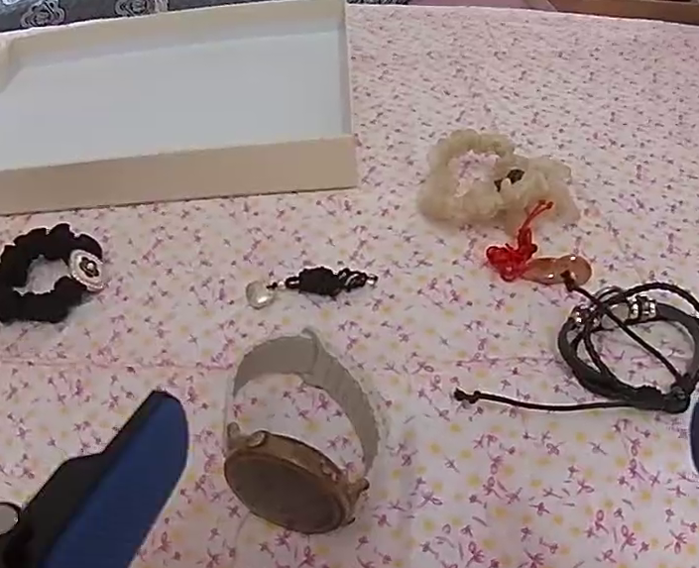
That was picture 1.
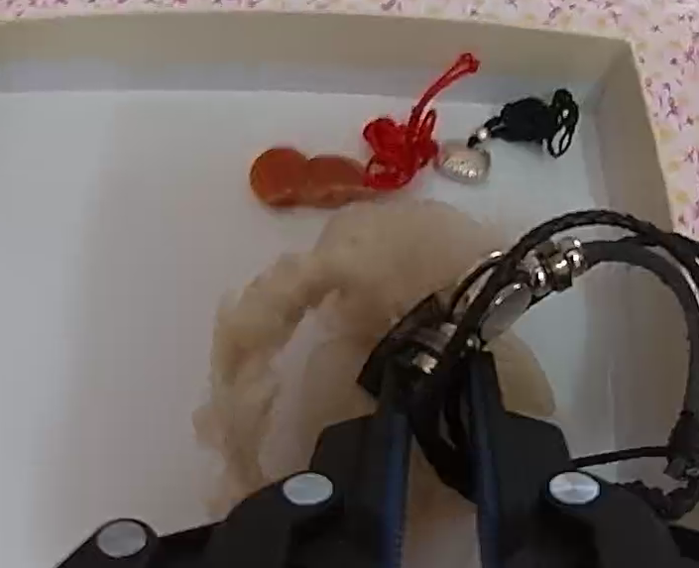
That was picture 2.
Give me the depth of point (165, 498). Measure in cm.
13.9 cm.
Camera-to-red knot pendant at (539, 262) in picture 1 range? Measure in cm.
28.7 cm.
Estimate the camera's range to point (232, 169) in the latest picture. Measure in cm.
17.2 cm.
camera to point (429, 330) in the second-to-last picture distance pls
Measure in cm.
26.8 cm.
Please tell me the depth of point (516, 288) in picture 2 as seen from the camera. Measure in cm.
12.0 cm.
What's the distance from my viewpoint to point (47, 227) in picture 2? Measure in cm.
16.8 cm.
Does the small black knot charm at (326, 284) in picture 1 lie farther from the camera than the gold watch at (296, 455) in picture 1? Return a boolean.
True
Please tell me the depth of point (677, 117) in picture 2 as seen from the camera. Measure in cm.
17.9 cm.
